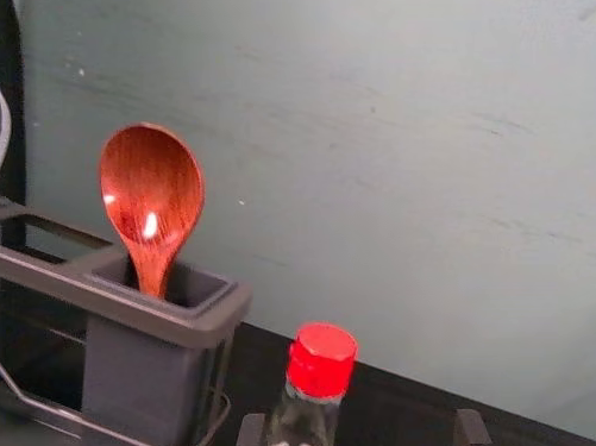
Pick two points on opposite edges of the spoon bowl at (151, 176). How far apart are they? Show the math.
Physical size ~ 5.3 cm
Opposite edges: (114, 225), (204, 186)
Size in pixels = sqrt((204 - 114)**2 + (225 - 186)**2) = 98 px
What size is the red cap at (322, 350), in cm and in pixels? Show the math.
Physical size ~ 3.5 cm
Opposite edges: (311, 396), (330, 324)
Size in pixels = sqrt((330 - 311)**2 + (396 - 324)**2) = 74 px
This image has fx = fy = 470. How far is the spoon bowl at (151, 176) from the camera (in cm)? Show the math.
Distance from the camera = focal length * physical size / size in pixels = 470 * 5.3 / 98 = 25.4 cm
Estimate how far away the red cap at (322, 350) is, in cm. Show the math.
Distance from the camera = focal length * physical size / size in pixels = 470 * 3.5 / 74 = 22.2 cm
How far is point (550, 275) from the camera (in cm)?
73.9
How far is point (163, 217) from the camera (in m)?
0.26
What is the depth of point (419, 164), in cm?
72.8
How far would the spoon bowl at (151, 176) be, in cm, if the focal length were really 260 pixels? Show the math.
Distance from the camera = focal length * physical size / size in pixels = 260 * 5.3 / 98 = 14.1 cm
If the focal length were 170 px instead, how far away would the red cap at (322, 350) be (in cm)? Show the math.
Distance from the camera = focal length * physical size / size in pixels = 170 * 3.5 / 74 = 8.0 cm
